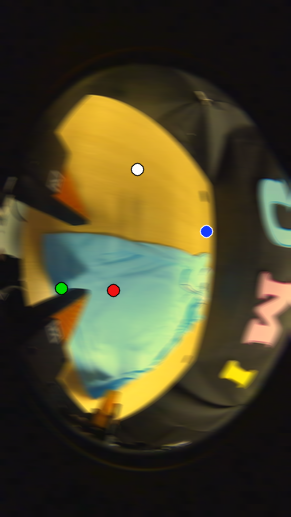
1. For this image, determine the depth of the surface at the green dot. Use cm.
Approximately 14.5 centimetres.
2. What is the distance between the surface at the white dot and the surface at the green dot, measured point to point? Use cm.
Approximately 26.2 centimetres.
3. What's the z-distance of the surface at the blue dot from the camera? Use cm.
Approximately 48.2 centimetres.
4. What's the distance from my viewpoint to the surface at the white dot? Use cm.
Approximately 21.9 centimetres.
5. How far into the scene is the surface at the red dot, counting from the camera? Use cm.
Approximately 20.7 centimetres.
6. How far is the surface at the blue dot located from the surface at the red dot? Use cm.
Approximately 48.5 centimetres.
